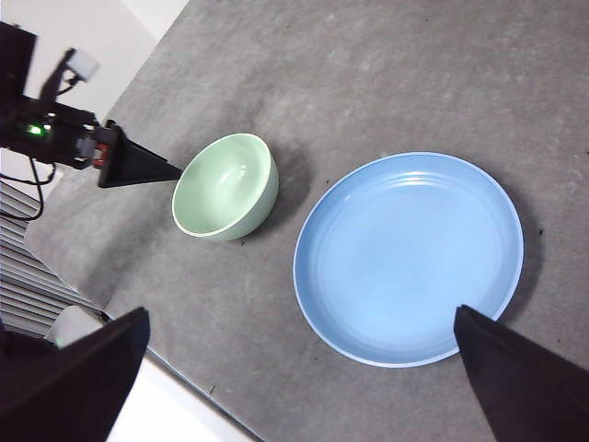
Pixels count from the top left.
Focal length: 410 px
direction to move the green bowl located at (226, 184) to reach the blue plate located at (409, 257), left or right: right
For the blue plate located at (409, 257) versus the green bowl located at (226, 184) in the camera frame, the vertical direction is down.
